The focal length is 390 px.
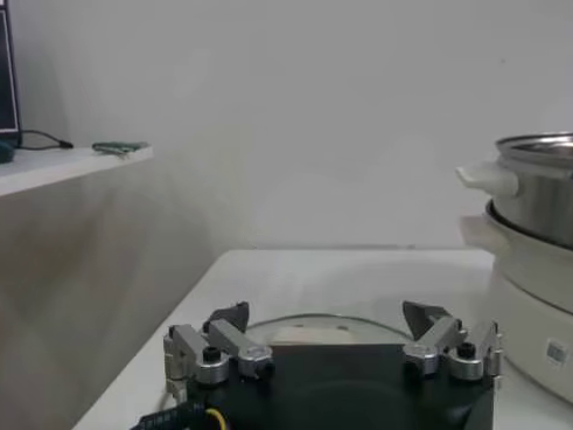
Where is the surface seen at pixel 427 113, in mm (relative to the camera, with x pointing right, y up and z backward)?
(241, 172, -647)

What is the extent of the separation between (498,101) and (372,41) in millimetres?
231

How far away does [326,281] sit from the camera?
611mm

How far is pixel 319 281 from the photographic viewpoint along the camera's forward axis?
61.2cm

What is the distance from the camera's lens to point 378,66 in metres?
0.640

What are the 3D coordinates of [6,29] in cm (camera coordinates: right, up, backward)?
(-46.5, 30.7, -66.1)

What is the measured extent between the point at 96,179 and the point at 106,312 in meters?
0.303

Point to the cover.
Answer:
(304, 328)

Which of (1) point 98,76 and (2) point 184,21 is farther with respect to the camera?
(1) point 98,76

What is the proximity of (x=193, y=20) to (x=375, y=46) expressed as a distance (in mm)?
314

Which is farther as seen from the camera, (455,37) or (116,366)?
(116,366)

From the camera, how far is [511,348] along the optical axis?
1.206ft

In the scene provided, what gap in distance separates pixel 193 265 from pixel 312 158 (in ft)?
1.099

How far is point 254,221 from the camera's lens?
760mm

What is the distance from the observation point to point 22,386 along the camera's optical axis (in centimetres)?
98.0

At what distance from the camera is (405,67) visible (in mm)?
633

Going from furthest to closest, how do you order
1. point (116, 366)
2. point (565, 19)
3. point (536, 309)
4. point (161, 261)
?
point (116, 366) → point (161, 261) → point (565, 19) → point (536, 309)

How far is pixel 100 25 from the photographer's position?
2.298ft
